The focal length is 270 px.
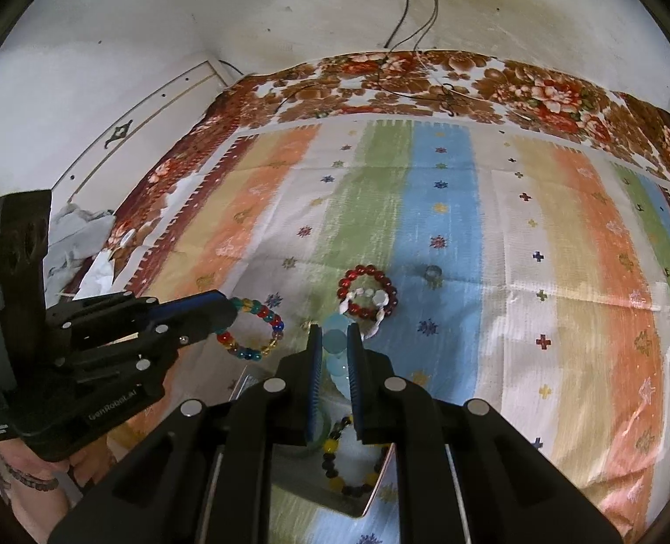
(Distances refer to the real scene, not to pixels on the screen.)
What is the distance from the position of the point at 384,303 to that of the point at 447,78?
77.7 centimetres

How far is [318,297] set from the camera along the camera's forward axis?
33.4cm

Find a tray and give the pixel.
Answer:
(358,504)

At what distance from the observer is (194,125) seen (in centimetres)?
89.2

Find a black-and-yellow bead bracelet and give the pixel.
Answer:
(336, 463)

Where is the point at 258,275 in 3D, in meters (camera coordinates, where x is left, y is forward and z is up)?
(0.108, 0.373, -0.005)

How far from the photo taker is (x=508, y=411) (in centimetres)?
20.1

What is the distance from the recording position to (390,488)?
0.615ft

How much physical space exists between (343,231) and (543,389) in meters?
0.334

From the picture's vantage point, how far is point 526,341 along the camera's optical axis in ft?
0.777

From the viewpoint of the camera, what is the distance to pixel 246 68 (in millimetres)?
951

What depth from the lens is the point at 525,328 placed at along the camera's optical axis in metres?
0.245

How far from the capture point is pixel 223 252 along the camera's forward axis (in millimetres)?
420

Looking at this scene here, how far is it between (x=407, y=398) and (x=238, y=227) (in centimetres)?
44.0

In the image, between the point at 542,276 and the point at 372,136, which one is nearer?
the point at 542,276

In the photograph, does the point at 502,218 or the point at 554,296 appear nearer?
the point at 554,296

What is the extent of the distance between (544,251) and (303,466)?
395 millimetres

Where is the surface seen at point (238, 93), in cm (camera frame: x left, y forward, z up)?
(39.5, 87.3, 72.9)

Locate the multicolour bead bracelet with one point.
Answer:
(253, 331)

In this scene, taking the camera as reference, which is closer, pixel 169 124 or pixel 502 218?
pixel 502 218
